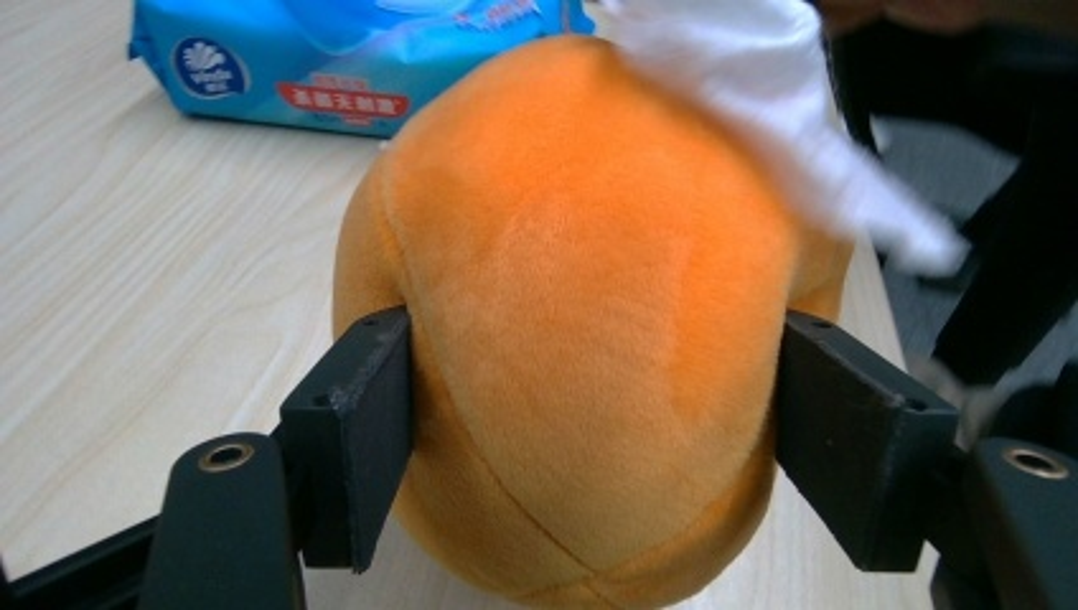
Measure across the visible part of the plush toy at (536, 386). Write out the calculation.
True span ≈ 9.3 cm
Opposite edges: (427, 549), (717, 120)
Span in the image = √((717 - 427)² + (549 - 120)²) = 518 px
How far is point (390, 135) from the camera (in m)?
0.272
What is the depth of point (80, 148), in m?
0.259
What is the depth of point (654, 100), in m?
0.089
